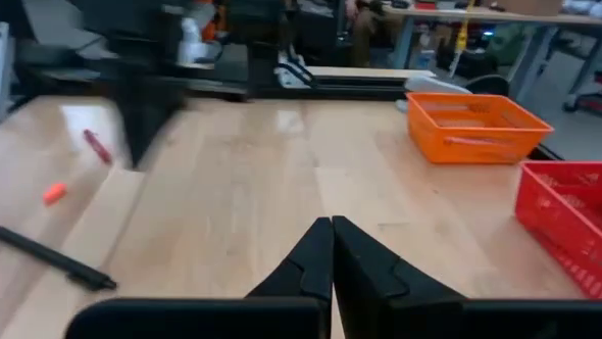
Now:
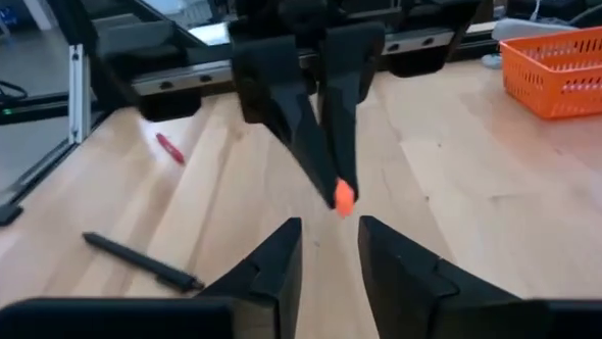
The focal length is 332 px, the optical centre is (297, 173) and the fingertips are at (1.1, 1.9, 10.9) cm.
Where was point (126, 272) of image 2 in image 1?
[35, 268]
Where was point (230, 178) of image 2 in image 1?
[155, 184]
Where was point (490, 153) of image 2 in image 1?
[386, 187]
